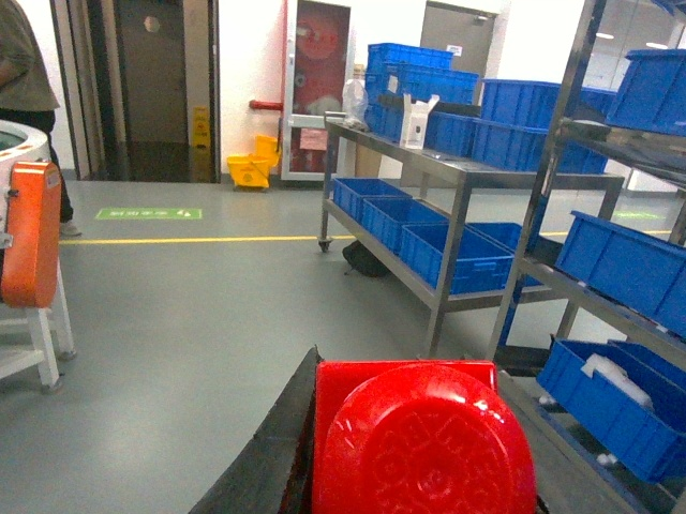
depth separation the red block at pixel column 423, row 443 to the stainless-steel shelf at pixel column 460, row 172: 1.44 m
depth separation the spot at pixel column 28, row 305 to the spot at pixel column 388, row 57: 1.02 m
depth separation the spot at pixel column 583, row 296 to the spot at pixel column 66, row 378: 0.50 m
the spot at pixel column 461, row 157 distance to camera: 1.87 m
